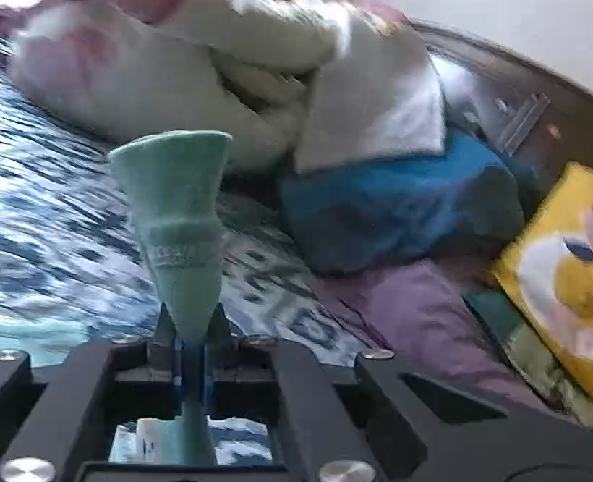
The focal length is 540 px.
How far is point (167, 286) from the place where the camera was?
11.5cm

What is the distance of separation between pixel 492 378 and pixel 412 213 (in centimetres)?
30.7

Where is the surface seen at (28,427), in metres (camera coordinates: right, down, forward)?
(-0.036, 0.027, 0.066)

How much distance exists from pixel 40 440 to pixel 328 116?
96.6 centimetres

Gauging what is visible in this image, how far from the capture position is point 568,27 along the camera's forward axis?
3.686 ft

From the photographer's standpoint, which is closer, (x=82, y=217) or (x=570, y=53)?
(x=82, y=217)

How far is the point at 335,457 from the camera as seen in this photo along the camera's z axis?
0.223 ft

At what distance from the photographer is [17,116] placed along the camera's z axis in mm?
783

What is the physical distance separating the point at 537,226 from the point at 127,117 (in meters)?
0.741

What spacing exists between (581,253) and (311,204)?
48.6 cm

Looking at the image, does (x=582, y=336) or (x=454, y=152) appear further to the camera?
(x=454, y=152)

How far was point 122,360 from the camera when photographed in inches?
3.85

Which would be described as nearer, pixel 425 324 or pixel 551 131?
pixel 425 324

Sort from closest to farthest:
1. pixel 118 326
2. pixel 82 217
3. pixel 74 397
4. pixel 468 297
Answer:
pixel 74 397
pixel 118 326
pixel 82 217
pixel 468 297

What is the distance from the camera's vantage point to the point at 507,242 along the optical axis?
3.031ft

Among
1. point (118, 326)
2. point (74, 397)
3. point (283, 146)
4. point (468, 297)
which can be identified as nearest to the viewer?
point (74, 397)

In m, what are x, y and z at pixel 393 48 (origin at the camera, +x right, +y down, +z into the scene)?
(0.207, -0.379, 1.035)

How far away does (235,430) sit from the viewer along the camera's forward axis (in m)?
0.456

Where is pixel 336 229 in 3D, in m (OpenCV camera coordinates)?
(0.068, -0.020, 0.918)

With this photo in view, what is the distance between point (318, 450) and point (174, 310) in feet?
0.184

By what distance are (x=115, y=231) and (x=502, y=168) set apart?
2.252ft

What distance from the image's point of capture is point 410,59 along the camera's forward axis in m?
1.038

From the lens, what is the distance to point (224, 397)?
0.324ft
